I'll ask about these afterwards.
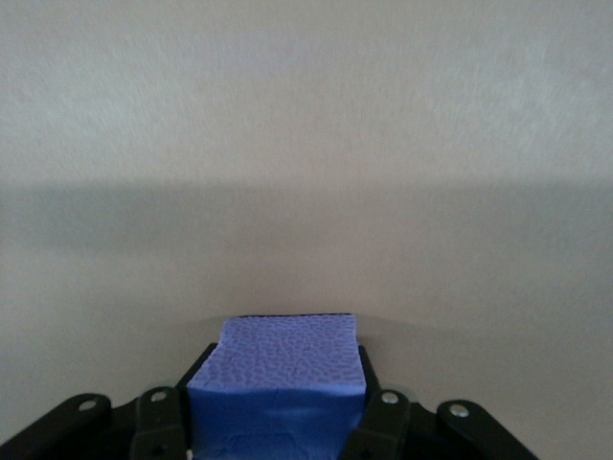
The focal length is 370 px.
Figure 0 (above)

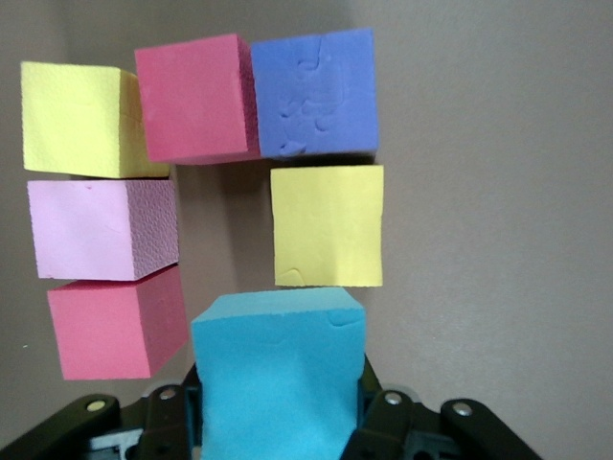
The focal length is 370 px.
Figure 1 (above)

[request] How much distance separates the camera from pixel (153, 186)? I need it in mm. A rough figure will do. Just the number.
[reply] 236
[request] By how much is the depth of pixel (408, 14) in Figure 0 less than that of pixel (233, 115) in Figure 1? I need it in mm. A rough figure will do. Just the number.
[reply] 49
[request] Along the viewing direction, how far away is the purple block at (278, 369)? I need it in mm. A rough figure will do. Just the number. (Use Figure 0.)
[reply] 127
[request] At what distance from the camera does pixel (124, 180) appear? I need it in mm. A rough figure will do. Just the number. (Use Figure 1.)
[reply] 214
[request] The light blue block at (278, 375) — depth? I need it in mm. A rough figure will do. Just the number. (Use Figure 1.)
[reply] 121
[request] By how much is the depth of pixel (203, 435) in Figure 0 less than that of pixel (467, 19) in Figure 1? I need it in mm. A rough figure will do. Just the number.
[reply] 102
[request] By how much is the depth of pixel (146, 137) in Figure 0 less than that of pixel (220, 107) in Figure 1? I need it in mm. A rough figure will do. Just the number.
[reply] 32
